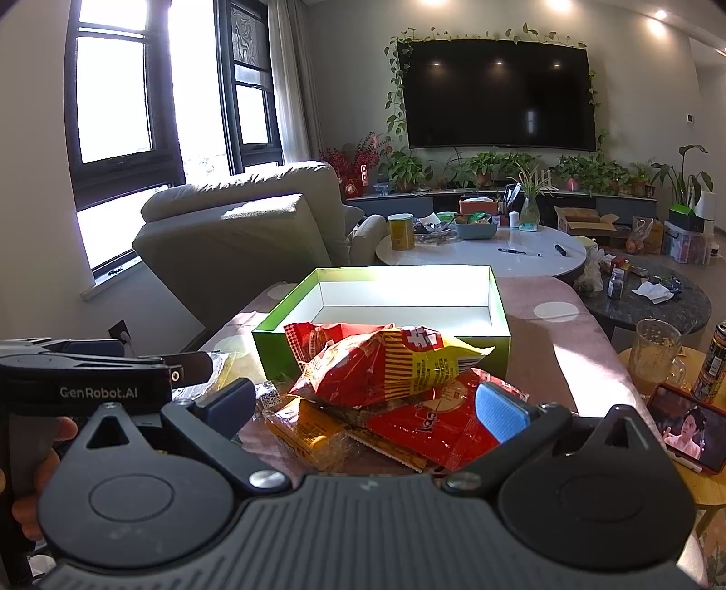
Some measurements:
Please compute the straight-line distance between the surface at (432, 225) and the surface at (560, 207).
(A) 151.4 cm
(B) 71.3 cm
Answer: A
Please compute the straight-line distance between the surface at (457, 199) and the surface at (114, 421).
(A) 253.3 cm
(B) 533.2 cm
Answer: A
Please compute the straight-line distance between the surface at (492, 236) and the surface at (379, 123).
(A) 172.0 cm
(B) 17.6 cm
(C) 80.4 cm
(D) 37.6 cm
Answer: A
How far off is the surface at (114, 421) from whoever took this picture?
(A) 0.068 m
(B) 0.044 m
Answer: A
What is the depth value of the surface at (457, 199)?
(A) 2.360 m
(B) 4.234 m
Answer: A
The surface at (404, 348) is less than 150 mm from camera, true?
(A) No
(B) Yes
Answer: A
